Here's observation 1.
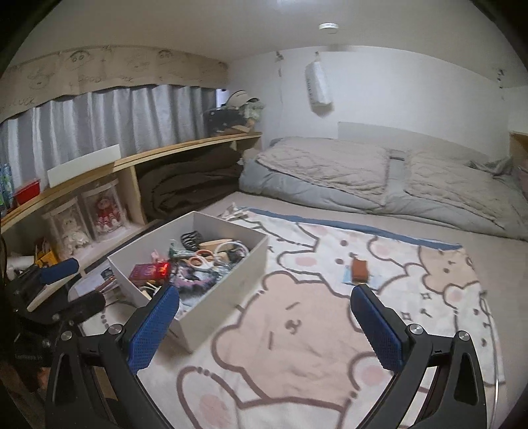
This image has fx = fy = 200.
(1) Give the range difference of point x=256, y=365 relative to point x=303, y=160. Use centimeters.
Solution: -70.3 cm
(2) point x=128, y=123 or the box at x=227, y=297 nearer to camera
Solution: the box at x=227, y=297
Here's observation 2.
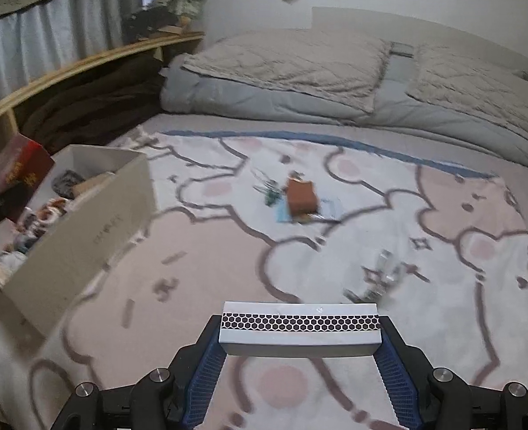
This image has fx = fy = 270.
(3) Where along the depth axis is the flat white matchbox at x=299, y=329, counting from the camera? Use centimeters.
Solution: 9.8 cm
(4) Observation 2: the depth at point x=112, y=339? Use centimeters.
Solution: 25.5 cm
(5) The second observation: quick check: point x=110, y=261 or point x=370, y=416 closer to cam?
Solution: point x=370, y=416
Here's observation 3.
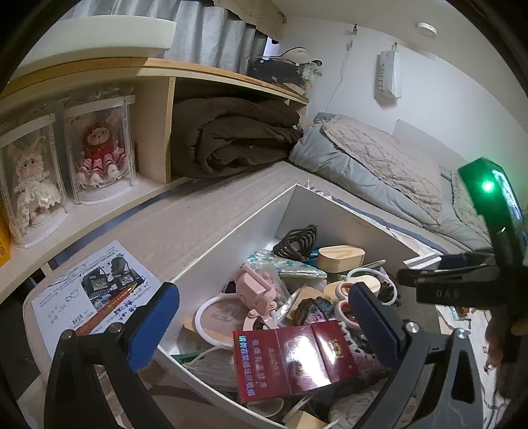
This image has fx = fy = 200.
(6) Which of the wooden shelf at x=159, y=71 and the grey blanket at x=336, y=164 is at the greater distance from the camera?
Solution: the grey blanket
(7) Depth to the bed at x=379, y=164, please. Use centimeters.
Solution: 72.3 cm
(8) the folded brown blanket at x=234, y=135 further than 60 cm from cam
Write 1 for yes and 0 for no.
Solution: 0
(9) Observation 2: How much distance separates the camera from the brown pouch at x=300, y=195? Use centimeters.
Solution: 41.1 cm
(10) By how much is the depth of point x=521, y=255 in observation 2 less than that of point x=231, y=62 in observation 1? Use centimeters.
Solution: 93.8 cm
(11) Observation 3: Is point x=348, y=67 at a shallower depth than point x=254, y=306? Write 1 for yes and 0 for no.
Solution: 0
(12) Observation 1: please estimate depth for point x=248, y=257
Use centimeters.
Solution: 41.7 cm
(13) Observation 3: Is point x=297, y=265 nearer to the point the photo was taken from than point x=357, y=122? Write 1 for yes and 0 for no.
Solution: 1
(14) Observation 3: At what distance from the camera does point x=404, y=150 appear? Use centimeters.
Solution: 79.3 cm
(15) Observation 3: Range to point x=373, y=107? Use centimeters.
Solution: 91.3 cm
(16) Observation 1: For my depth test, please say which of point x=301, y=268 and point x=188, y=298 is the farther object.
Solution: point x=301, y=268
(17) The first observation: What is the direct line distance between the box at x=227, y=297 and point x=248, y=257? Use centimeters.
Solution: 9.2 cm
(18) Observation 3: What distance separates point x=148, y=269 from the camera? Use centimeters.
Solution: 26.3 cm
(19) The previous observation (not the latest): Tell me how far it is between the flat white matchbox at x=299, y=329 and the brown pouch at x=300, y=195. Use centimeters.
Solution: 32.5 cm
